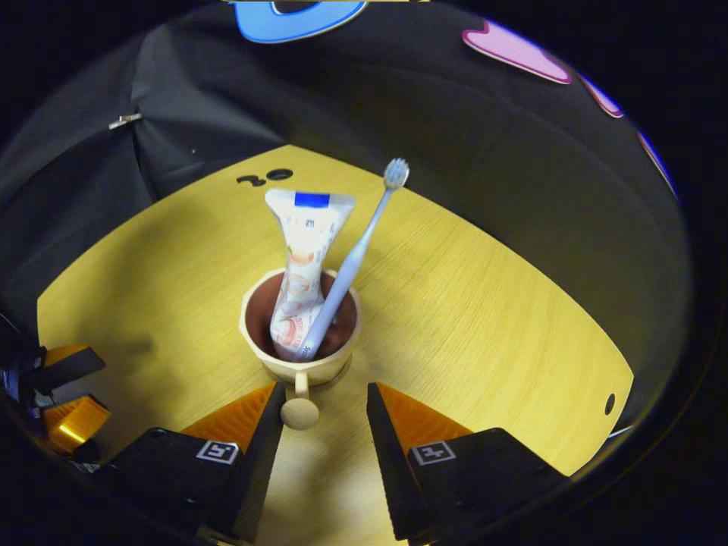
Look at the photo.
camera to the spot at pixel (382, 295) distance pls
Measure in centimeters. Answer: 28.4 centimeters
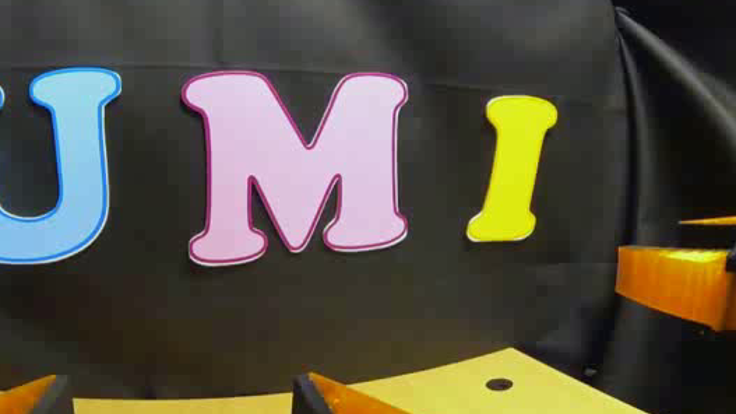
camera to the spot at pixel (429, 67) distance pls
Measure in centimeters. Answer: 72.9 centimeters
